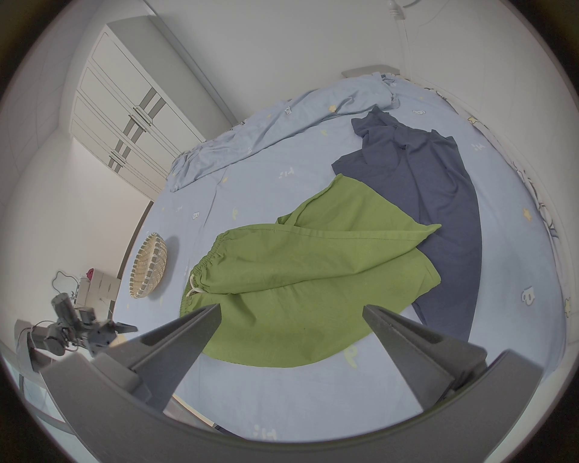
camera distance pixel [232, 295] minus pixel [319, 262] = 4.6 cm.
distance camera to pixel [405, 250] = 20.4 cm.
measured depth of pixel [172, 260] = 50.1 cm.
how much farther pixel [315, 215] is than pixel [321, 333] = 10.0 cm.
pixel [381, 268] camera depth = 22.1 cm.
Euclidean distance pixel [321, 333] to pixel [319, 262] = 11.7 cm.
